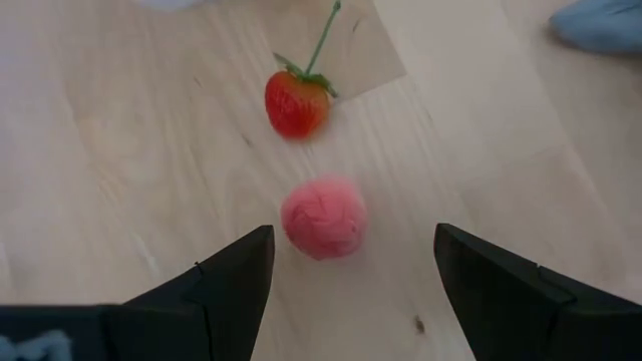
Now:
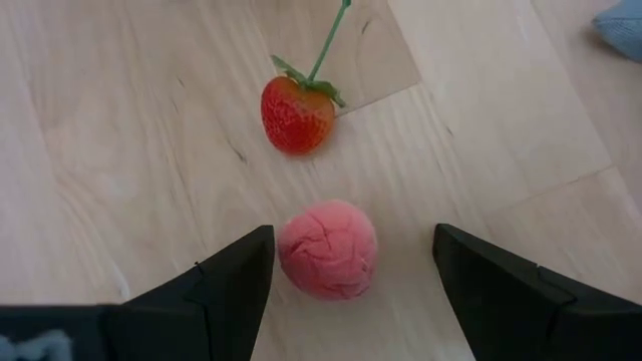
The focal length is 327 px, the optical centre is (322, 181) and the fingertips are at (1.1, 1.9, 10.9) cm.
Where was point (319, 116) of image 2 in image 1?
[314, 105]
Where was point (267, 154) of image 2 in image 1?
[270, 139]
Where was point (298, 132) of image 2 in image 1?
[296, 119]
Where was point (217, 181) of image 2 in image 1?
[228, 164]
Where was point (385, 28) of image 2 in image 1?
[373, 27]
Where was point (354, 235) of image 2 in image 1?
[344, 201]
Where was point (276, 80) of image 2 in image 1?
[277, 74]
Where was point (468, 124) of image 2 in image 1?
[445, 109]
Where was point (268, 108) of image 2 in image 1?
[271, 99]
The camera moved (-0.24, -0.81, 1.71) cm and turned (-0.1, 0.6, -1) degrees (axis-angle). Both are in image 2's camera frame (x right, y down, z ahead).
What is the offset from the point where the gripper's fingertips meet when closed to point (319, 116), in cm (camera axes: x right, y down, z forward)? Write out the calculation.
Match in image 1: (314, 105)
Lens distortion: small, but the shift is too small to rely on once the turn is undone
Depth by eye ≈ 10.1 cm
Right of the camera = (x − centre x) × depth ÷ focal length = (319 − 322) × 10.1 ÷ 327 = -0.1 cm
Down from the camera = (y − centre y) × depth ÷ focal length = (116 − 181) × 10.1 ÷ 327 = -2.0 cm
From the fingertips = (right, down, depth) − fingertips = (-0.1, -2.0, 10.1) − (1.1, 1.9, 10.9) = (-1.2, -3.9, -0.8) cm
Between the fingers? no
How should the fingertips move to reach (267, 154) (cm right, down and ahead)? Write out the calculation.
Match in image 1: (270, 139)
Lens distortion: small
Corrected for the turn = (270, 139) rotated by (0.1, -0.6, 1) degrees = (267, 137)
Shift in y = 137 − 154 = -17 px
Pixels from centre = 137 − 181 = -44 px
Depth = (focal length × move down − pixels from centre × move ahead) ÷ shift = (327 × (-0.81) − (-44) × 1.71) ÷ (-17) = (-264.87 − (-75.24)) ÷ (-17) = -189.63 ÷ (-17) = 11.2 cm
Right of the camera = (x − centre x) × depth ÷ focal length = (267 − 322) × 11.2 ÷ 327 = -1.9 cm
Down from the camera = (y − centre y) × depth ÷ focal length = (154 − 181) × 11.2 ÷ 327 = -0.9 cm
From the fingertips = (right, down, depth) − fingertips = (-1.9, -0.9, 11.2) − (1.1, 1.9, 10.9) = (-3.0, -2.8, 0.3) cm
Between the fingers? no
